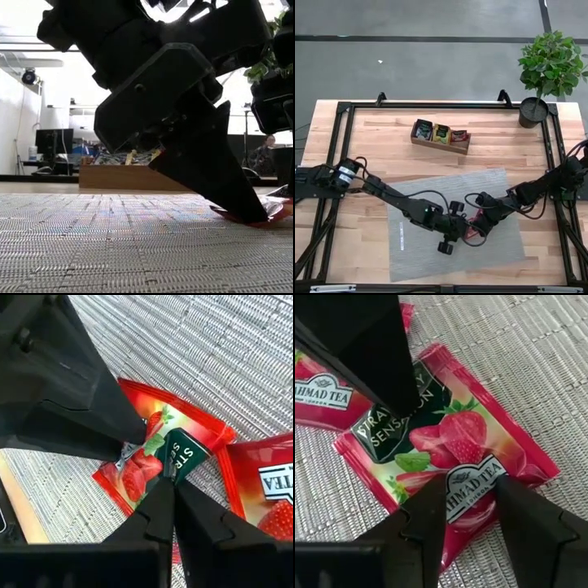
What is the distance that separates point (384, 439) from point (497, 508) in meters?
0.054

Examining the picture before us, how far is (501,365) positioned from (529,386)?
0.017m

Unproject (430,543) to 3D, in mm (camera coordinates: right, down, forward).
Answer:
(-3, 25, 65)

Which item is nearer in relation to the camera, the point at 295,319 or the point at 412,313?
the point at 295,319

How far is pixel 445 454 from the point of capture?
10.8 centimetres

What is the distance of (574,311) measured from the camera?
0.128 meters

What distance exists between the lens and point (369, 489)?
110 mm

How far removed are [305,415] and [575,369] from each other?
126 millimetres

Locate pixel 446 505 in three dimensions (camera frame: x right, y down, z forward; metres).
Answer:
(0.002, 0.023, 0.097)

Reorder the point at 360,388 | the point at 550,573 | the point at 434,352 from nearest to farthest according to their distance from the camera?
the point at 550,573, the point at 360,388, the point at 434,352

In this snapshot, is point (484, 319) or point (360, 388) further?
point (484, 319)

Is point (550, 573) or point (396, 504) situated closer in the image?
point (550, 573)

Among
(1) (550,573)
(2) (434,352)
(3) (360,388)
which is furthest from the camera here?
(2) (434,352)

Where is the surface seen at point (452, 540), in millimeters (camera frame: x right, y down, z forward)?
(4, 37, 99)

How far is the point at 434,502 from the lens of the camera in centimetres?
7.9

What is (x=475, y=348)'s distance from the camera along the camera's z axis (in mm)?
130

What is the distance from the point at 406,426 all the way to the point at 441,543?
5.0 centimetres

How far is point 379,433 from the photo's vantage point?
11.5cm

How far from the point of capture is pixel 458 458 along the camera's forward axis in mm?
106

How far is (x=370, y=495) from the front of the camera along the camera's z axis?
4.53 inches

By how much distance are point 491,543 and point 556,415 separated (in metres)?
0.061

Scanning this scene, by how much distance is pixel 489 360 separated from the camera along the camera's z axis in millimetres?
127

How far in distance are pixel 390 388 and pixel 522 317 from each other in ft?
0.261
